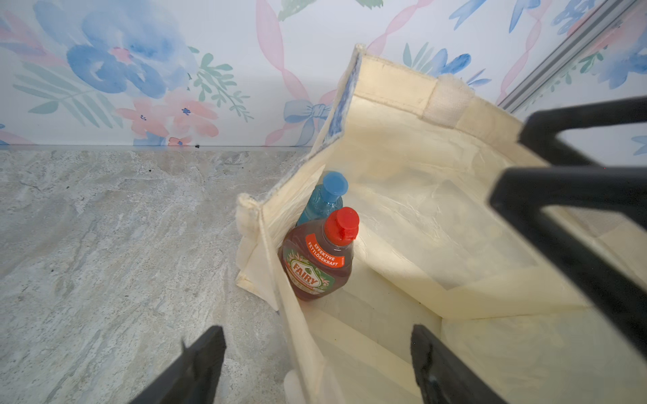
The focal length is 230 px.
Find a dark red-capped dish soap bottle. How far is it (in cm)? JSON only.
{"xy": [315, 251], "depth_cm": 22.5}
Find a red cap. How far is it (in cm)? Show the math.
Position in the image: (342, 222)
Endpoints: (339, 245), (343, 207)
Span in pixels = √((343 − 339)² + (245 − 207)²) = 38 px
Real span ≈ 3.2 cm
Distance from the camera = focal length × real span ÷ span in pixels = 230 × 3.2 ÷ 38 = 19.4 cm
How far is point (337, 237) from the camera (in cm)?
20.0
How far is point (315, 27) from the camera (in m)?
0.339
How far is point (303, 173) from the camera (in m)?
0.130
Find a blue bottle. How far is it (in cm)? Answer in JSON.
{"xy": [324, 202], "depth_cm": 26.9}
